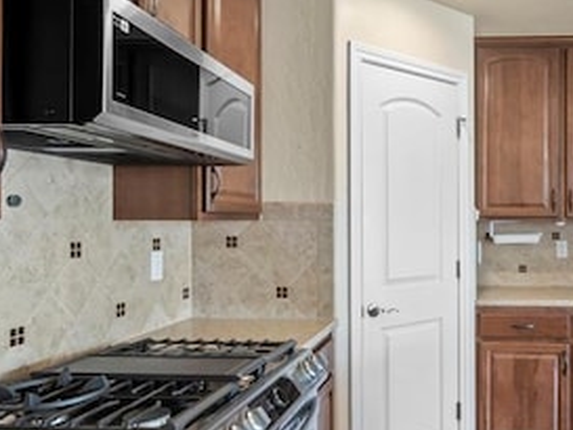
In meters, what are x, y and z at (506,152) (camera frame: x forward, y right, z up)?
(3.31, 1.29, 0.37)

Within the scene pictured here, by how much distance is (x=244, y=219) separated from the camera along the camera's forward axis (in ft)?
8.26

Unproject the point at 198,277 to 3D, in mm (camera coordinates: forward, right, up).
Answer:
(2719, -349, -277)

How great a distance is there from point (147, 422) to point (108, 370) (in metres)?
0.54

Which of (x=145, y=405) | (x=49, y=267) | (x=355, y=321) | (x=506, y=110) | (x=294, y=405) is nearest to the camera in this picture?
(x=145, y=405)

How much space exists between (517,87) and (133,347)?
2.52 m

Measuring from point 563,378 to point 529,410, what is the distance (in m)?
0.25

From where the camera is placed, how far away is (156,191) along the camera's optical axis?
2174 mm

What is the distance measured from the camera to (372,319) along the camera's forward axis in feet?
8.51

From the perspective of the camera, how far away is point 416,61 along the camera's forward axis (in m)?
2.80

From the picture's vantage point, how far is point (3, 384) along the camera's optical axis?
1.53 m

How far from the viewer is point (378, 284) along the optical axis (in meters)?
2.63

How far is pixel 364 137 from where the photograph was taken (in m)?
2.61

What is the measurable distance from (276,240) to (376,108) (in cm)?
74

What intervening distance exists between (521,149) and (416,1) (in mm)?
1077

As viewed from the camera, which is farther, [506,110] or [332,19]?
[506,110]

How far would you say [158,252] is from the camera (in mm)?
2477

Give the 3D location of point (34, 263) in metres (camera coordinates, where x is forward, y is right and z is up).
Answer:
(1.84, -0.66, -0.14)

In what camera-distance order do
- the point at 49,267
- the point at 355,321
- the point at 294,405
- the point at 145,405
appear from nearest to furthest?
the point at 145,405 → the point at 294,405 → the point at 49,267 → the point at 355,321

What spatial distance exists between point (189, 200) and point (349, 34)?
1.05m

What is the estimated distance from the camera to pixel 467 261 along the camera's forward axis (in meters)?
2.95

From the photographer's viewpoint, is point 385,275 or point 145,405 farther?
point 385,275

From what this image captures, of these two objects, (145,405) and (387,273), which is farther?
(387,273)
